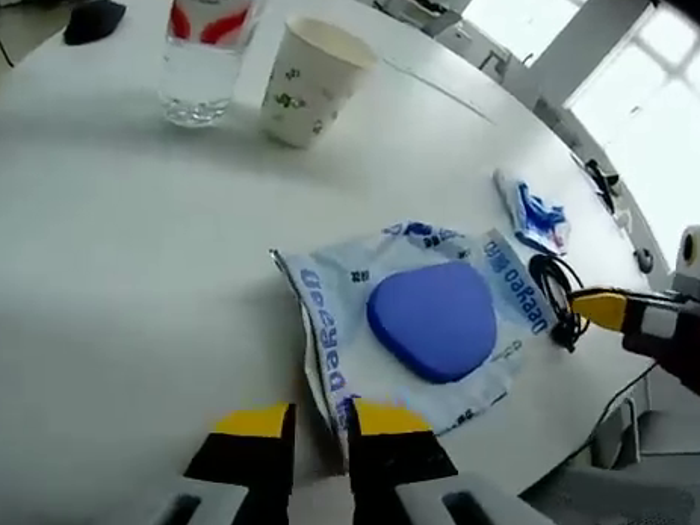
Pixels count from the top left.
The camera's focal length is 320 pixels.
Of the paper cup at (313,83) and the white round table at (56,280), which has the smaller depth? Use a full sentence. For the paper cup at (313,83) versus the white round table at (56,280), closer to the camera is the white round table.
